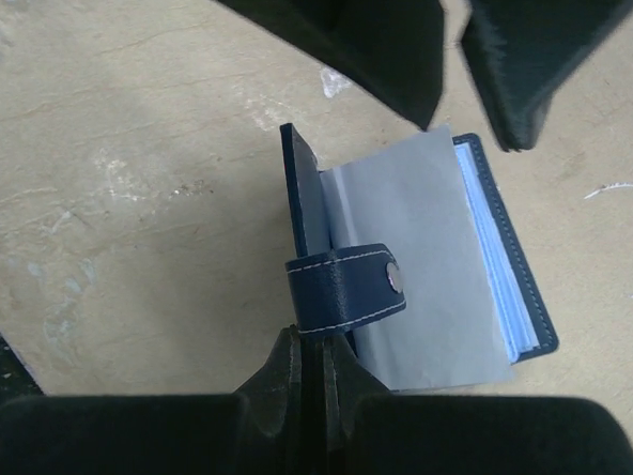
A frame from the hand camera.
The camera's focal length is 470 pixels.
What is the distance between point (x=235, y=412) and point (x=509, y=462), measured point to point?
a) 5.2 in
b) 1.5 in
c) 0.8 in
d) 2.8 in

c

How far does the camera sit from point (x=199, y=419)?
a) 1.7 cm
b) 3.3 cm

b

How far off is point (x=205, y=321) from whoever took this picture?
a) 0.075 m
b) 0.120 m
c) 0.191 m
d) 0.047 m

c

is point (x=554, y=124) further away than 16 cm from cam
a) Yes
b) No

a

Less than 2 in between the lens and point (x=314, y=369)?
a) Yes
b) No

b

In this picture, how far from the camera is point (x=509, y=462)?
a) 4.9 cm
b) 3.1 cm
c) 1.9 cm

b

